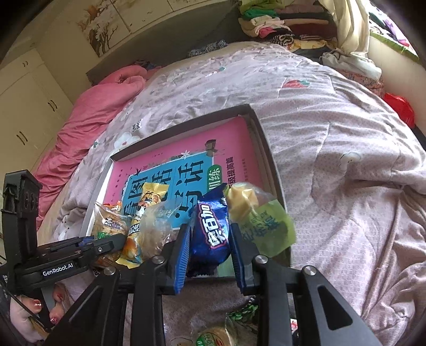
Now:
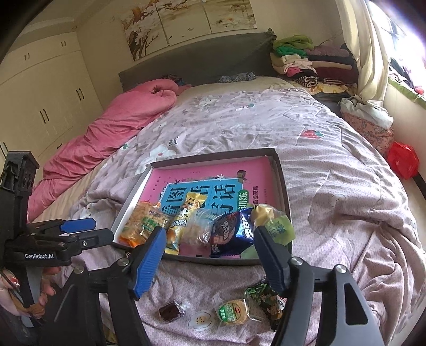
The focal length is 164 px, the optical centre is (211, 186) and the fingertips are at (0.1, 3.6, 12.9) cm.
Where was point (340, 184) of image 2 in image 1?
[348, 139]
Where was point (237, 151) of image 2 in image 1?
[204, 116]
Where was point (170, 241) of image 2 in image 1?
[132, 253]
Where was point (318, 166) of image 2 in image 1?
[312, 118]
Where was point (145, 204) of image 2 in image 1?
[104, 208]
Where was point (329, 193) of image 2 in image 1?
[337, 153]
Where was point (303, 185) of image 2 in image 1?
[297, 146]
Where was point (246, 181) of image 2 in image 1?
[217, 152]
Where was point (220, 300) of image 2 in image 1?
[200, 322]
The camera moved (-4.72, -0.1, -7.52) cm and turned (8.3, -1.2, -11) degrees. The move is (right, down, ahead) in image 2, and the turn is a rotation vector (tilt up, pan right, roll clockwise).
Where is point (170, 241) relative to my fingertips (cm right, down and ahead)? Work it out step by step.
Same point in image 1: (132, 253)
Lens distortion: too large to triangulate
Estimated depth ≈ 22.2 cm
Right of the camera ≈ -5.8 cm
Down from the camera ≈ 8.0 cm
Offset = (right, down, depth) - fingertips = (-5.8, 8.0, 22.2) - (0.1, 3.6, 12.9) = (-5.9, 4.4, 9.3) cm
Would the fingertips close on that exact spot? no
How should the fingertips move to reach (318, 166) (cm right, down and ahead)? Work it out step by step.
Same point in image 1: (312, 118)
Lens distortion: too large to triangulate
Estimated depth ≈ 27.3 cm
Right of the camera ≈ 21.3 cm
Down from the camera ≈ -4.0 cm
Offset = (right, down, depth) - fingertips = (21.3, -4.0, 27.3) - (0.1, 3.6, 12.9) = (21.2, -7.6, 14.4) cm
Would the fingertips close on that exact spot? no
